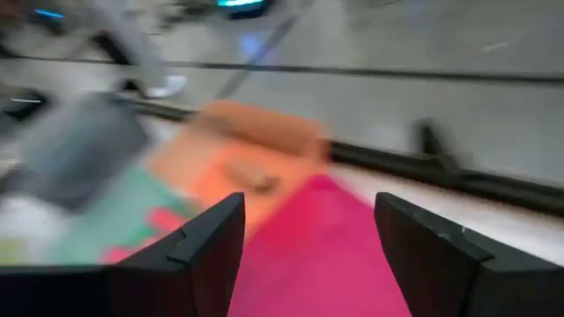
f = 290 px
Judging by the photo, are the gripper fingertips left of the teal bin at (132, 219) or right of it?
right
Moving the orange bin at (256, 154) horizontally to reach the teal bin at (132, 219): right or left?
left
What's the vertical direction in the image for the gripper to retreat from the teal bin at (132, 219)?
up
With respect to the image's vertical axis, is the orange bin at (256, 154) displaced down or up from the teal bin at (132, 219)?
up
